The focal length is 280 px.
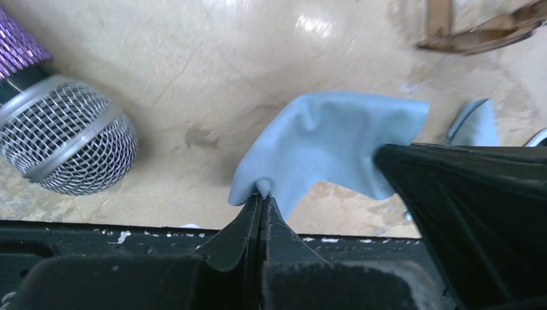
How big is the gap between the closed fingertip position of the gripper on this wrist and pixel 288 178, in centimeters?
2.0

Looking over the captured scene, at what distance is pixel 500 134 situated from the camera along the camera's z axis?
0.28 m

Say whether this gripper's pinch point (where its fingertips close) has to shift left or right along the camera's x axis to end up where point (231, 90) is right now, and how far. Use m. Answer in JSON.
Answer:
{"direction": "left", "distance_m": 0.021}

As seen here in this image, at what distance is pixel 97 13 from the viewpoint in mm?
135

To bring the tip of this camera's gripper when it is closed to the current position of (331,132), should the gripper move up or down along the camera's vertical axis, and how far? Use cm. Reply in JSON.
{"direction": "up", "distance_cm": 3.8}

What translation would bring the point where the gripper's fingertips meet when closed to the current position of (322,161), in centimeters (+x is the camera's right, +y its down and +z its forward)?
(3.5, -2.2, 2.0)

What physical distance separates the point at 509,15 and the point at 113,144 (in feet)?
0.93

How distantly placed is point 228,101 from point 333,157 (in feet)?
0.24

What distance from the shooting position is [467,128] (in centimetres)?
23.1

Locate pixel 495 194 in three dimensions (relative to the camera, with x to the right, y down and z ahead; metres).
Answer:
(0.078, 0.013, 0.098)

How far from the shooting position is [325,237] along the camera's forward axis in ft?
0.83

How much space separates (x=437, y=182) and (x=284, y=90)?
0.11 meters

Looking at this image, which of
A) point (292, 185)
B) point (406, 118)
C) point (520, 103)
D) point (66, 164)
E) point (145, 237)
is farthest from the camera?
point (520, 103)

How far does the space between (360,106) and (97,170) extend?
5.05 inches

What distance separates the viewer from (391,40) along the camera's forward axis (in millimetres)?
193

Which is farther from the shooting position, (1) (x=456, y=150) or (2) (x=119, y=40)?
(2) (x=119, y=40)

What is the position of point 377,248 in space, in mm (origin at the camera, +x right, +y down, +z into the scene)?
(101, 92, 280)

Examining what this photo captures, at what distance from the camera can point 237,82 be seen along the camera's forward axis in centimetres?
17.1

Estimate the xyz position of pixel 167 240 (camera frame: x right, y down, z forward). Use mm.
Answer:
(-79, 59, 197)

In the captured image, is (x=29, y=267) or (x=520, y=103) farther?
(x=520, y=103)

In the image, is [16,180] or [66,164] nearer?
[66,164]

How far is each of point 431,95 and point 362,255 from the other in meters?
0.16

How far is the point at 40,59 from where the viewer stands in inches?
4.43

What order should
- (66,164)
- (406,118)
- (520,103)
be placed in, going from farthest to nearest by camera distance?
1. (520,103)
2. (406,118)
3. (66,164)

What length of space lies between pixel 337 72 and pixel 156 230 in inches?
6.61

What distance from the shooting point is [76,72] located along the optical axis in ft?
0.47

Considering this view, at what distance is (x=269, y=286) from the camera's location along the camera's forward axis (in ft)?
0.10
